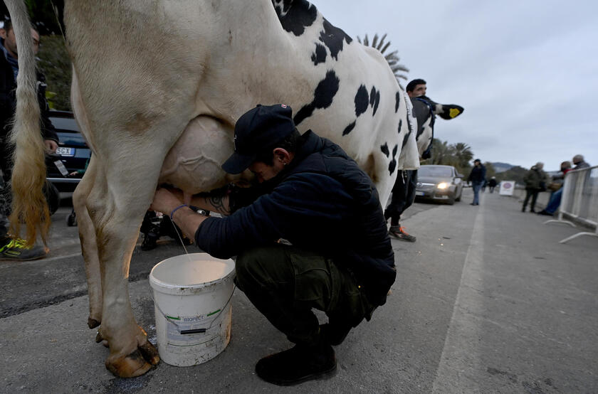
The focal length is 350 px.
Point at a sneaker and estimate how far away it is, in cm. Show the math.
Location: (298, 365)
Edge pixels: (255, 372), (335, 358)
Span in the image = √((335 - 255)² + (372 - 358)²) = 81 px
True span ≈ 27.3 cm
Depth = focal length · true span / span in the image = 350 · 27.3 / 81 = 118.0 cm
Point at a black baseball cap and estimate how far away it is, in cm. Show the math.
Location: (258, 134)
Edge pixels: (224, 170), (286, 105)
Span in the image = √((286 - 224)² + (170 - 105)²) = 90 px
True span ≈ 27.9 cm
Depth = focal length · true span / span in the image = 350 · 27.9 / 90 = 108.5 cm
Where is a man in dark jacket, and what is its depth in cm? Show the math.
Location: (296, 239)
Edge pixels: (253, 109), (334, 369)
Span in the image = √((334 - 253)² + (369 - 109)²) = 272 px
True span ≈ 88.0 cm
Depth = focal length · true span / span in the image = 350 · 88.0 / 272 = 113.2 cm
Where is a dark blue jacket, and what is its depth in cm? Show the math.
Location: (315, 216)
Edge pixels: (206, 219), (386, 227)
Span in the image = √((386 - 206)² + (227 - 219)²) = 180 px
True span ≈ 56.1 cm
Depth = focal length · true span / span in the image = 350 · 56.1 / 180 = 109.1 cm
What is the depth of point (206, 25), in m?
1.104
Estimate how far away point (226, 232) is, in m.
1.059
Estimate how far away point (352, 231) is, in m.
1.158
